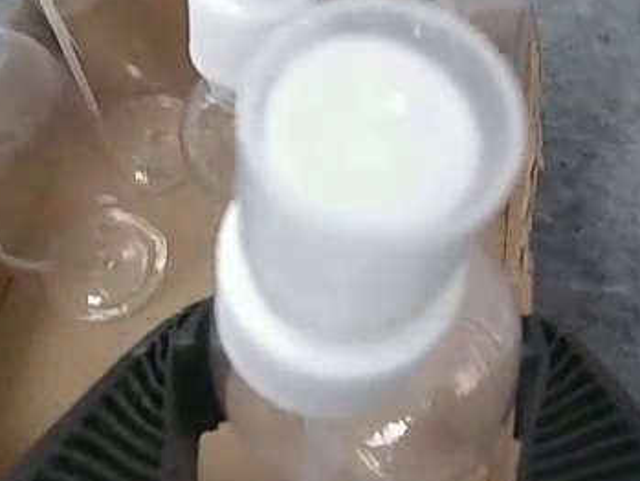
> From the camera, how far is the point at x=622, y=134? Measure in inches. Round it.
10in
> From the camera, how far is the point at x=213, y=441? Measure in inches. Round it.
9in
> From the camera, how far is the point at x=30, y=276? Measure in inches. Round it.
10in
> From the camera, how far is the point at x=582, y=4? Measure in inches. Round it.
11in
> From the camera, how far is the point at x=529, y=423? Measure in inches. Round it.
4in
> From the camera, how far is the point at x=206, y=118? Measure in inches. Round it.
7in
